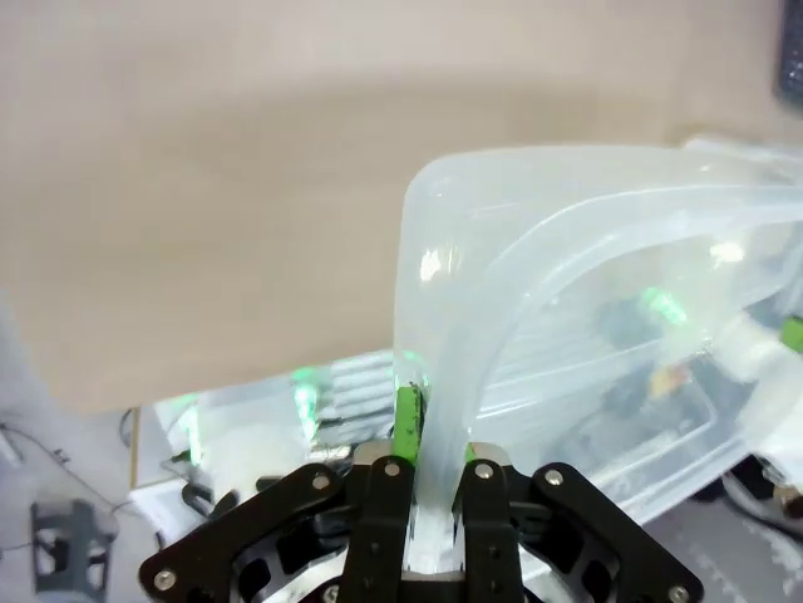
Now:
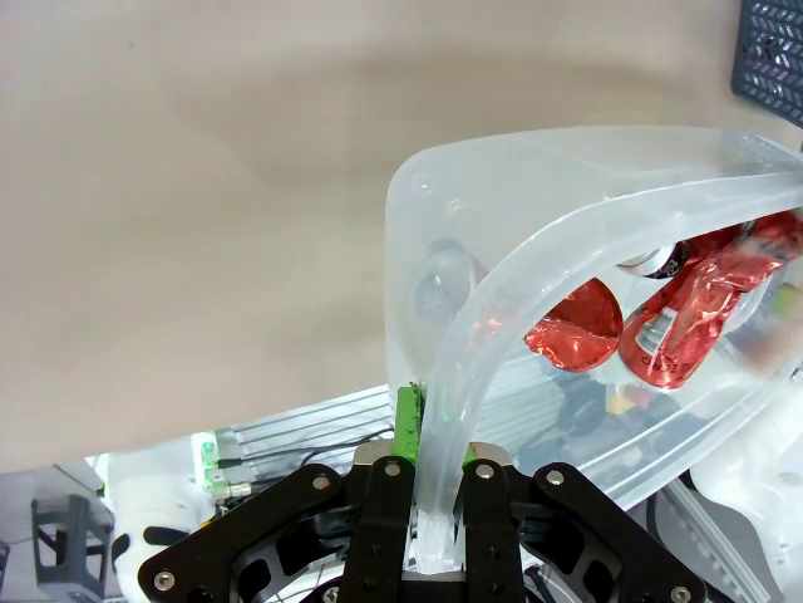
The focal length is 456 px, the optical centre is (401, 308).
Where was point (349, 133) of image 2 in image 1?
[548, 75]
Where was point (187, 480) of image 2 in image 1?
[299, 434]
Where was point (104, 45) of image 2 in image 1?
out of view
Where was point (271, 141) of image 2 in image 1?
[496, 66]
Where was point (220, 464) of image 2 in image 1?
[320, 423]
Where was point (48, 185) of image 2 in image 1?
[286, 54]
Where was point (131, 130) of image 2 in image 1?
[386, 24]
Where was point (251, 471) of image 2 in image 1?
[341, 437]
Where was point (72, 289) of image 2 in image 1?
[276, 171]
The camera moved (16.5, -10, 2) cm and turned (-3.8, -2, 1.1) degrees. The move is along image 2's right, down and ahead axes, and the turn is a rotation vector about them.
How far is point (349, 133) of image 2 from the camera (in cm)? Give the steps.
In image 1: (548, 75)
Lens distortion: too large to triangulate
Depth by eye ~ 29.4 cm
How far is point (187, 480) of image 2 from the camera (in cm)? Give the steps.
In image 1: (299, 434)
Lens distortion: too large to triangulate
Depth by eye ~ 49.9 cm
